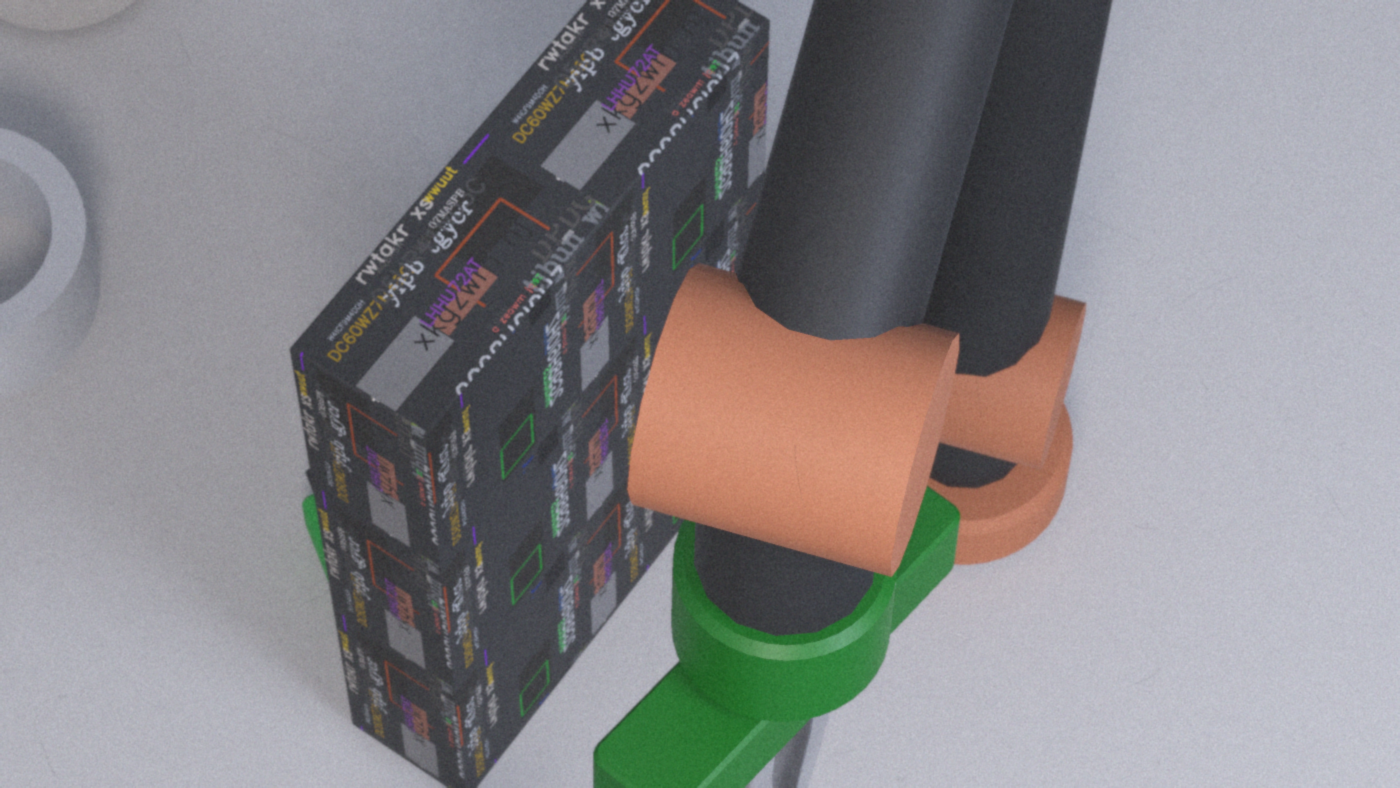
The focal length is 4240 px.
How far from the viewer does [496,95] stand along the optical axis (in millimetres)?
1770

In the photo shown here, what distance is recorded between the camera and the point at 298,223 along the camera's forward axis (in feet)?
5.71

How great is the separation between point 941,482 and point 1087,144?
0.19m

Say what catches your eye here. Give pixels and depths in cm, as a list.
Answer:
- box [522, 373]: 140.3 cm

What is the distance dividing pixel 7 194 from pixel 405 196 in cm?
16.2

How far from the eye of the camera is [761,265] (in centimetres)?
108.9

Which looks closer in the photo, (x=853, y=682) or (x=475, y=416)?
(x=853, y=682)

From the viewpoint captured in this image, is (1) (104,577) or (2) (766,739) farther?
(1) (104,577)

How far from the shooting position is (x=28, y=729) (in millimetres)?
1634

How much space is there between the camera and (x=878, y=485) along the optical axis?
107.1 centimetres

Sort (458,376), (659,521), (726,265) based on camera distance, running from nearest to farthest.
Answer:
1. (458,376)
2. (726,265)
3. (659,521)

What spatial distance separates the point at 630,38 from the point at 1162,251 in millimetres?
384

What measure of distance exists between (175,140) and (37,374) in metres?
0.12

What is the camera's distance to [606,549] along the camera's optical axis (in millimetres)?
1600

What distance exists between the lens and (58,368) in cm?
170.7

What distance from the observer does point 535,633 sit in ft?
5.18

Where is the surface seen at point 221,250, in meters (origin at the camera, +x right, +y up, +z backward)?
(-0.196, 0.059, -1.734)

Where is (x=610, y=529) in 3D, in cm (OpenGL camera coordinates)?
(-3.4, -5.1, -159.0)
